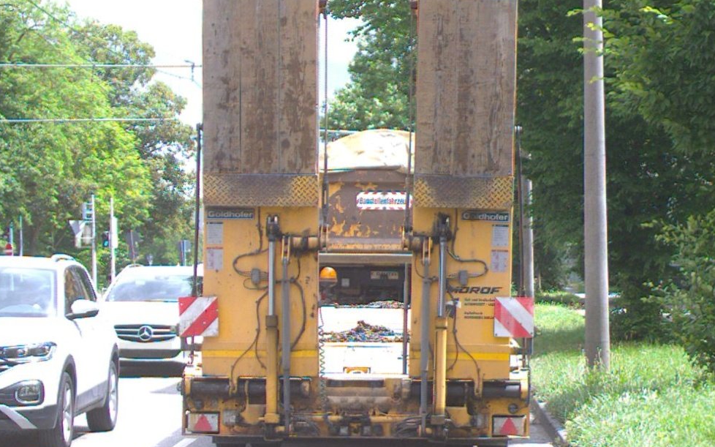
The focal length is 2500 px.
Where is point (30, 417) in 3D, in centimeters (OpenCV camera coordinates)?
(-252, 148, 1929)

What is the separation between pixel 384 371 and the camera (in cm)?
1804

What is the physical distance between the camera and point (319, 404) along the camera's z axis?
58.3ft

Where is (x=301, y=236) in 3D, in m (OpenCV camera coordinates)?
(-0.39, 0.09, 17.60)

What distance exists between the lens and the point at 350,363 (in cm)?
1825

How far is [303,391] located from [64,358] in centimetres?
275

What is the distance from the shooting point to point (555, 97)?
40.5m

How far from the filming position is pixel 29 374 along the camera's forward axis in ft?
63.2

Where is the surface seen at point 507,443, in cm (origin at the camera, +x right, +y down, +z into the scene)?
(107, 156, 1777)

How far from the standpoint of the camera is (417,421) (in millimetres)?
17738

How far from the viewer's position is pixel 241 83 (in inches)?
689

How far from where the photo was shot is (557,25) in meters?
39.9

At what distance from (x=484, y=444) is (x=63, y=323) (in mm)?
4032

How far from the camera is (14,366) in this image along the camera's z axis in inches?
764
